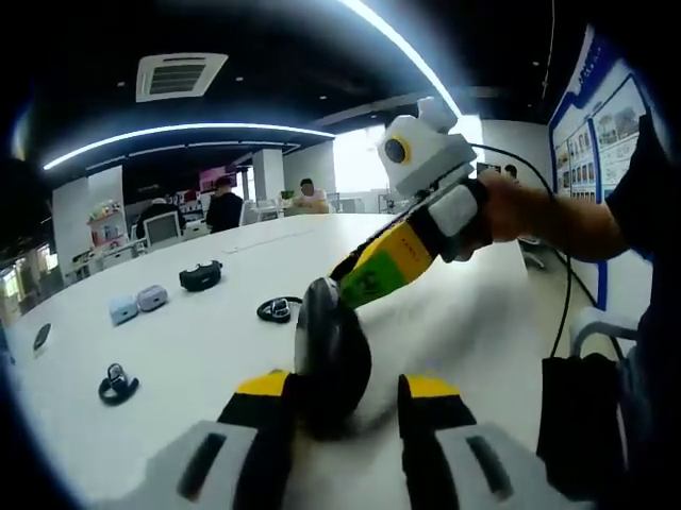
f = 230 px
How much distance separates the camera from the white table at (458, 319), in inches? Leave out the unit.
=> 6.9
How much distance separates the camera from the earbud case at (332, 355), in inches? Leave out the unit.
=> 3.3
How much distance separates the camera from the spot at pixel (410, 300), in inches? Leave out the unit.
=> 8.6
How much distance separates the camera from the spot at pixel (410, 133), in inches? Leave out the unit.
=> 5.9
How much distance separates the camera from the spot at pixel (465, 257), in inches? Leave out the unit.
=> 7.5
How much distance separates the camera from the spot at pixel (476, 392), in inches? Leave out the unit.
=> 3.9
